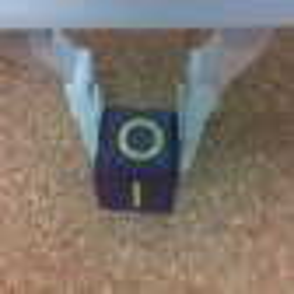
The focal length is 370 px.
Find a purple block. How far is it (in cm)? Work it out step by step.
Pixel: (134, 169)
Endpoints: (99, 157), (176, 162)
Size in the image = √((176 - 99)² + (162 - 157)²) = 77 px
Real size ≈ 3.4 cm
Depth = focal length · real size / size in the image = 370 · 3.4 / 77 = 16.3 cm
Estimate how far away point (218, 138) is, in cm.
20.2
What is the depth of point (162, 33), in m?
0.222
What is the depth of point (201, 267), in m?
0.181
